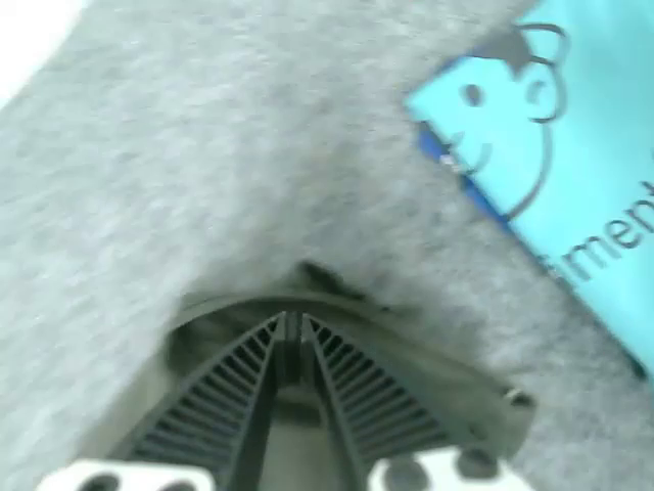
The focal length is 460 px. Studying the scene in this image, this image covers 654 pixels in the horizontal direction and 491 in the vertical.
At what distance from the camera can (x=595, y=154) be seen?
0.193 metres

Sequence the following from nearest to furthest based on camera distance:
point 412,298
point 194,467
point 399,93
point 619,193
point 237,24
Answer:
point 194,467 < point 619,193 < point 412,298 < point 399,93 < point 237,24

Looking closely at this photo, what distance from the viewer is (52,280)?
25.2cm

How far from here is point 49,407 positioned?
23.4cm

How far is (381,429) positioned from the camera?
8.7 centimetres

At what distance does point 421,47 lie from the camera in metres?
0.252

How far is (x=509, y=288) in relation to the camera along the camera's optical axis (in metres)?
0.215

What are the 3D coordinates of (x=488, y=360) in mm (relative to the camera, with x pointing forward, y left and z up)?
(209, -74, -51)

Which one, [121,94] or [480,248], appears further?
[121,94]

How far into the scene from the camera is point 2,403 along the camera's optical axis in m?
0.238

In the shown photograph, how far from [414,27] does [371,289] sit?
0.487ft

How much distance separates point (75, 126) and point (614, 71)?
28.4cm

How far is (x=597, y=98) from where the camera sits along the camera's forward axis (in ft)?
0.650

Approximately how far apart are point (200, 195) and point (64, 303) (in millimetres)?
92

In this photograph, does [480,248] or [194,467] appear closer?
[194,467]

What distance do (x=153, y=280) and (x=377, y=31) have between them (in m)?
0.184

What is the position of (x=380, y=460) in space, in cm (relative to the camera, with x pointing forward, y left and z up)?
(7.8, -0.9, -3.6)

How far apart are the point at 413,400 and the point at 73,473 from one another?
0.061 m

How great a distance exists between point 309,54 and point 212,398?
0.218m

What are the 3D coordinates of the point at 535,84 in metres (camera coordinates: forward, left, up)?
(0.198, -0.090, 0.069)

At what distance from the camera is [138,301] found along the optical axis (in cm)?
24.1

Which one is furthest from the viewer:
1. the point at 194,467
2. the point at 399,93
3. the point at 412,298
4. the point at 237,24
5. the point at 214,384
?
the point at 237,24

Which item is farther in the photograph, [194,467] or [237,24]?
[237,24]
